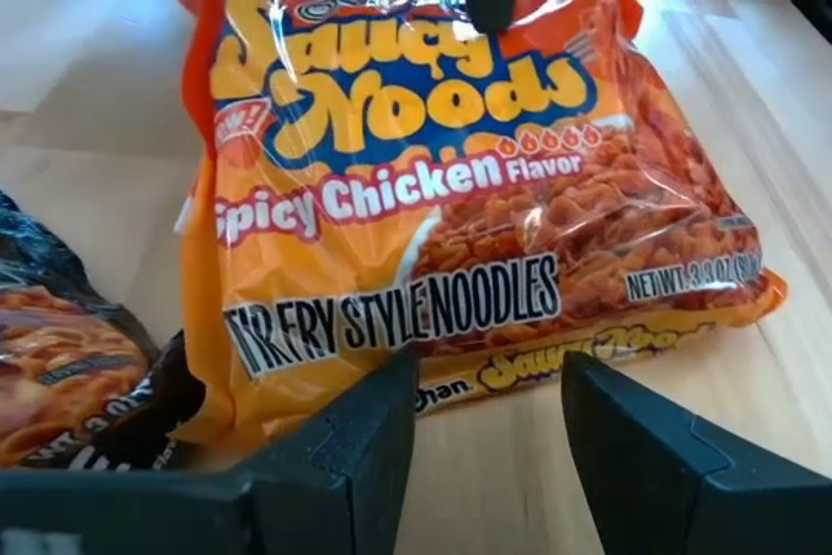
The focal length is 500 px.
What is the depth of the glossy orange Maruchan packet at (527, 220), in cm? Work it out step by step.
Real size ~ 12.2 cm
Opposite edges: (187, 220), (748, 220)
Apparent size = 748 - 187 = 561 px
Depth = focal length * real size / apparent size = 500 * 12.2 / 561 = 10.9 cm
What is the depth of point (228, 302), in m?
0.09
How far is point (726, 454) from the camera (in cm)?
6.2
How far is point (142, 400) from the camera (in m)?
0.09
